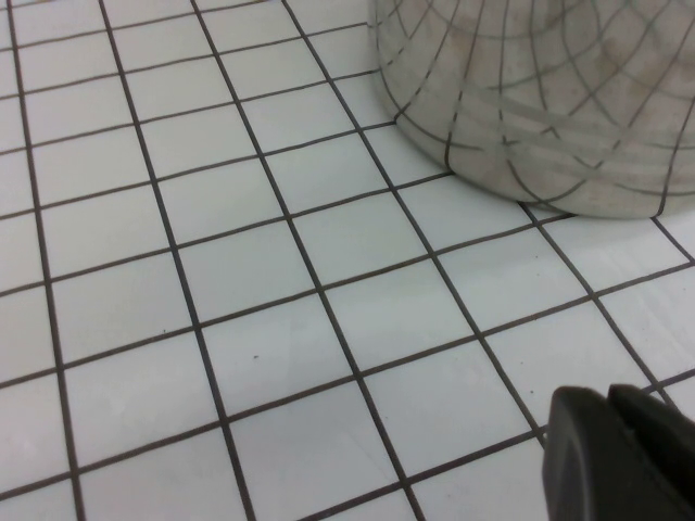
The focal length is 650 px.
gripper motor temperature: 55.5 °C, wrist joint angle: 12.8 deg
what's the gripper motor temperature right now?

the gripper motor is at 55.5 °c.

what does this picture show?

a close view of a white surface with dark grid lines, with a shiny curved object at the top right and a dark gripper tip in the bottom right corner.

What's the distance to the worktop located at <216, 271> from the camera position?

The camera is 0.273 metres from the worktop located at <216, 271>.

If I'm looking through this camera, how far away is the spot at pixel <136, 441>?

The camera is 0.229 metres from the spot at pixel <136, 441>.

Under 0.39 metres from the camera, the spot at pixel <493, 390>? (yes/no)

Yes

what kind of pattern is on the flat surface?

a grid of dark lines

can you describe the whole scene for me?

a white tiled-looking surface with dark grid lines fills most of the view. a rounded, shiny object at the top right reflects the lines as curves. part of a dark, ridged gripper finger pokes in at the bottom right.

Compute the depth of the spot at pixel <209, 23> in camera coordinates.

I'd estimate 0.379 metres.

